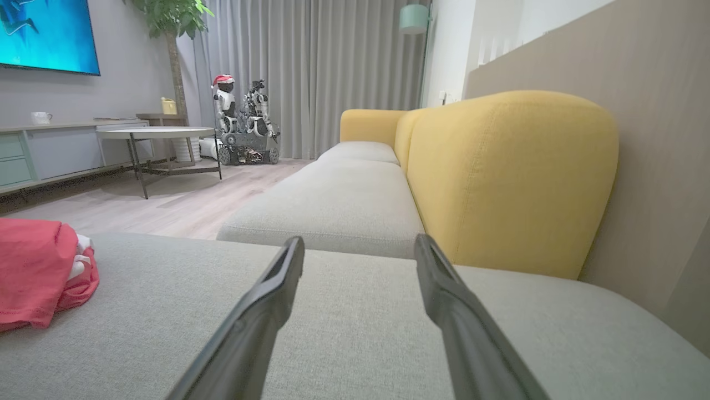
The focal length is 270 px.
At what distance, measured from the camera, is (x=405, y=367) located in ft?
0.871

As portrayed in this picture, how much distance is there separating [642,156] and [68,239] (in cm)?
93.9

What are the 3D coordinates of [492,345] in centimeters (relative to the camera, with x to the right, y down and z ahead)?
(3.2, 2.9, 6.4)

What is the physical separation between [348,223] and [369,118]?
2.381m

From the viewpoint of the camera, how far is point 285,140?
3.821 m

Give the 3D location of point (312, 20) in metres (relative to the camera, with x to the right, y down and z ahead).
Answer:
(-0.527, -2.480, 3.314)

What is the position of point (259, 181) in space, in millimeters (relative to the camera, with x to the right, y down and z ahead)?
(-894, -383, 2545)

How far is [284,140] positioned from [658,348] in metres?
3.986

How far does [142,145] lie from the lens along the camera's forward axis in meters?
2.551

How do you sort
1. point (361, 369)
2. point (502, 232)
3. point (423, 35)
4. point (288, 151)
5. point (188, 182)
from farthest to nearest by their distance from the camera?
1. point (288, 151)
2. point (423, 35)
3. point (188, 182)
4. point (502, 232)
5. point (361, 369)

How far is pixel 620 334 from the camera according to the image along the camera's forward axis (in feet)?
1.084

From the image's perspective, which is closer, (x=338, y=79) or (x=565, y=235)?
(x=565, y=235)

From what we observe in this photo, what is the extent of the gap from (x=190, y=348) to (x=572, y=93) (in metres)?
0.978

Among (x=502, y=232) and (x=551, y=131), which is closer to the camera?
(x=551, y=131)

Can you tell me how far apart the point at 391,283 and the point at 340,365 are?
162 millimetres

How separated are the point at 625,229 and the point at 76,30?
11.346 feet

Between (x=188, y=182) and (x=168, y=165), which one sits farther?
(x=168, y=165)

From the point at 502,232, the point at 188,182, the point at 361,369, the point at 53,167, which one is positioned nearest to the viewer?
the point at 361,369

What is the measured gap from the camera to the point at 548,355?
288 millimetres

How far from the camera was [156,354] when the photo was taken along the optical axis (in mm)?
266

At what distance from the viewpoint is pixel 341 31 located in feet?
10.910

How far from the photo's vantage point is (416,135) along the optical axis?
1.354 meters

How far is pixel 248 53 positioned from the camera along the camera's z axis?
349.2 centimetres
